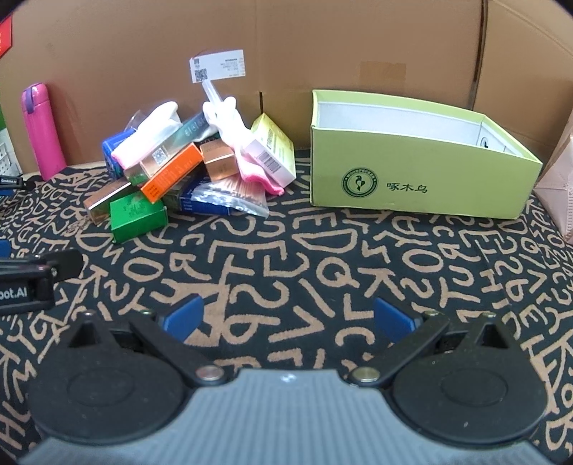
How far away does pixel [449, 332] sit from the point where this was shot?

7.7 centimetres

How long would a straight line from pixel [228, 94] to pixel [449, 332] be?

37.8 centimetres

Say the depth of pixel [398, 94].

32.7 centimetres

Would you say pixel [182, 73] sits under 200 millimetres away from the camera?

no

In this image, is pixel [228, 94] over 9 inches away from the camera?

yes

